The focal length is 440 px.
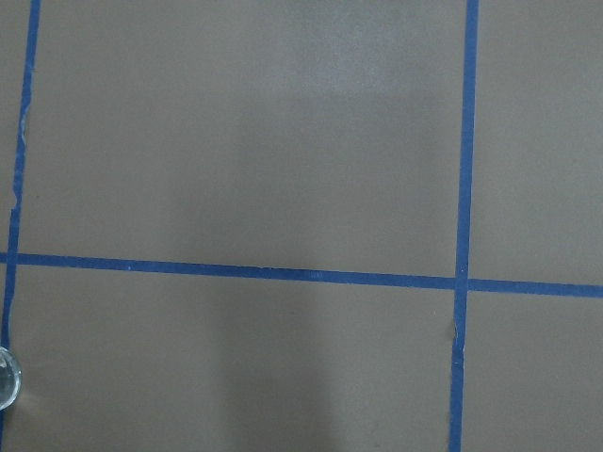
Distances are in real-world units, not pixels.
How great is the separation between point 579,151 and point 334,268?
0.748 ft

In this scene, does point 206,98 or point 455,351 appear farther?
point 206,98

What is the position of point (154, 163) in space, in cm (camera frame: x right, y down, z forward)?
(-13.3, -5.5, 39.3)

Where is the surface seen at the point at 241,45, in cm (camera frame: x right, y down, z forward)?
(-5.5, -16.1, 39.1)

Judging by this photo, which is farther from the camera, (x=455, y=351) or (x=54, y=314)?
(x=54, y=314)

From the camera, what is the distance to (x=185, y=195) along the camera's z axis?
1.276 feet

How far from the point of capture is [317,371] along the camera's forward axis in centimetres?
37.2

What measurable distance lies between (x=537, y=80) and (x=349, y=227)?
0.663 ft

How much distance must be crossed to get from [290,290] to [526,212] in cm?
20.9

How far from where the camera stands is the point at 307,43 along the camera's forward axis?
38.6cm

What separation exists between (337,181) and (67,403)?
312 millimetres

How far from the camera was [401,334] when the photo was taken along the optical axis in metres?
0.368

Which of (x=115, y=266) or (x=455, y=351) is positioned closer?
(x=455, y=351)

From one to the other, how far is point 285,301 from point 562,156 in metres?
0.264

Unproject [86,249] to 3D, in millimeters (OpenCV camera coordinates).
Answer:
(-196, 22, 394)

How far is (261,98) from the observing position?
38.7 centimetres

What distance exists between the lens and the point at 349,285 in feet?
1.225

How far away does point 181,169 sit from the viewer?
0.390 meters

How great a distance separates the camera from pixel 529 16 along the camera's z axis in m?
0.371

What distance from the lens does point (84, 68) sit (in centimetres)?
40.2

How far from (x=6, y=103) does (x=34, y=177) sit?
0.077 m
